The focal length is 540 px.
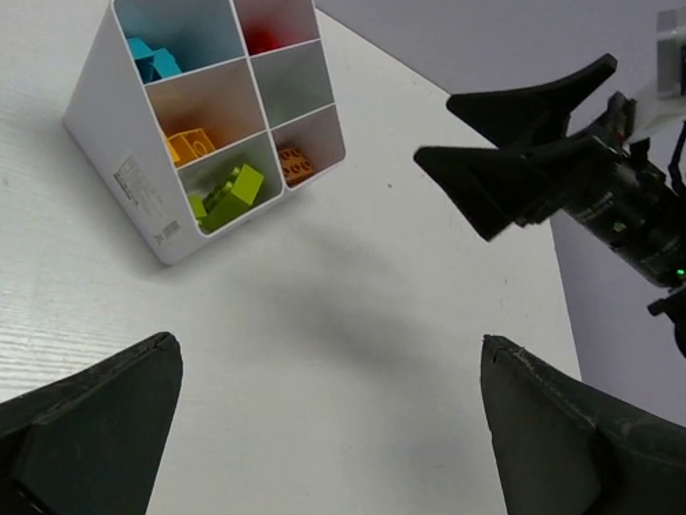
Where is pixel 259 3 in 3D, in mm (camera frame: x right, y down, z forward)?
(-68, -208, 452)

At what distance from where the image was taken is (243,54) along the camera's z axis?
40.7 centimetres

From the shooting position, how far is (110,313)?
39.4cm

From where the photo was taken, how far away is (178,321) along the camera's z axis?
1.397ft

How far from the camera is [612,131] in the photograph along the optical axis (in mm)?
323

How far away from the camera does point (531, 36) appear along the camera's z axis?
2.443 ft

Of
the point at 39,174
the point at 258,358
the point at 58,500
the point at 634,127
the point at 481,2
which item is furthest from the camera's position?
the point at 481,2

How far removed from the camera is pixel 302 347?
49.5 centimetres

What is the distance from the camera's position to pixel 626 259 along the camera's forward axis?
0.38 m

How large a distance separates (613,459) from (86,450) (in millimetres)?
87

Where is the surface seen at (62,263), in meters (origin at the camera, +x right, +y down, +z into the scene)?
(-0.200, 0.005, 0.385)

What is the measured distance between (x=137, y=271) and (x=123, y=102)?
0.13 meters

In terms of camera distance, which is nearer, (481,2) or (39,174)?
(39,174)

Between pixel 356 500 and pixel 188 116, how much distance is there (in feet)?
1.19

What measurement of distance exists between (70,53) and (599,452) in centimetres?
49.2

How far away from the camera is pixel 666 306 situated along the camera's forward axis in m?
0.35

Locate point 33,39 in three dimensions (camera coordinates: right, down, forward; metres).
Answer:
(-0.242, -0.170, 0.430)

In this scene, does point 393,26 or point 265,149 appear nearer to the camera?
point 265,149

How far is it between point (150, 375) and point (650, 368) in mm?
846

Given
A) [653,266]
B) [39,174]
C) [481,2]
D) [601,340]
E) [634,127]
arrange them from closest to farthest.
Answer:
[634,127] < [653,266] < [39,174] < [481,2] < [601,340]

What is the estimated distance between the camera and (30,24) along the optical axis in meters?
0.43

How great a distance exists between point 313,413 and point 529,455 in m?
0.39

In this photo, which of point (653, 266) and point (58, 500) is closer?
point (58, 500)
